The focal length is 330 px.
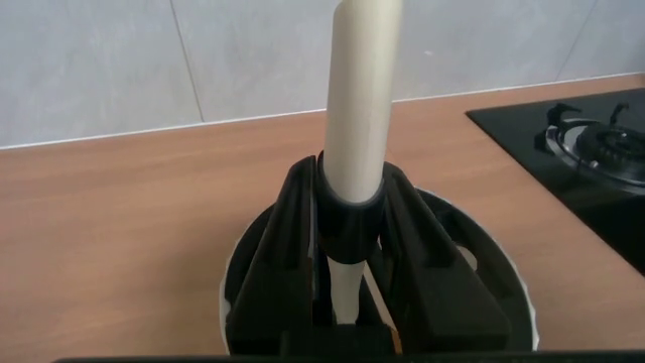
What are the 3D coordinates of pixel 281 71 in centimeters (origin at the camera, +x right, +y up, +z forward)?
(-7.1, 21.0, 59.6)

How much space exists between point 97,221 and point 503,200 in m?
0.568

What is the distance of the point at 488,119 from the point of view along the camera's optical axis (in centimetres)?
65.4

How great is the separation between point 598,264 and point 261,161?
1.583ft

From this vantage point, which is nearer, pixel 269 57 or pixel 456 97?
pixel 269 57

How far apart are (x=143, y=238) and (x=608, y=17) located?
3.211 ft

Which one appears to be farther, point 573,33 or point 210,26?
point 573,33

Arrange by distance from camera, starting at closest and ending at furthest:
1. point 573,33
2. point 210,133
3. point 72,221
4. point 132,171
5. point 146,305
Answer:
1. point 146,305
2. point 72,221
3. point 132,171
4. point 210,133
5. point 573,33

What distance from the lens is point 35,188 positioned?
46.1cm

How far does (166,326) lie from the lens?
0.325 metres

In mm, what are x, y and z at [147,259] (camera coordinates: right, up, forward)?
(-202, -85, 382)

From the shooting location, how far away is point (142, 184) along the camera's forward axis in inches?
18.73

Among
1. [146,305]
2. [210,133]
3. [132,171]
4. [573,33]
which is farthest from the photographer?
[573,33]

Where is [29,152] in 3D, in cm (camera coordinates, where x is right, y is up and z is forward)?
(-46.4, 5.5, 51.8)

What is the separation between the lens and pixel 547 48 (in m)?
0.707

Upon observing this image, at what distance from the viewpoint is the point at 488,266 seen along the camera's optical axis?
16.4cm

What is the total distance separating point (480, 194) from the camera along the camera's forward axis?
0.498 meters

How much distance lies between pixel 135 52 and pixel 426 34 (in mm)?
508

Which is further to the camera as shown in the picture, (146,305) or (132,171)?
(132,171)

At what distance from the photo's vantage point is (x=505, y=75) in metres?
0.724

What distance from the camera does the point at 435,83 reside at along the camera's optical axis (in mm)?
693

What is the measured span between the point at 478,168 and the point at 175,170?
0.485 m

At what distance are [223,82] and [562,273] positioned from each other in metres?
0.587
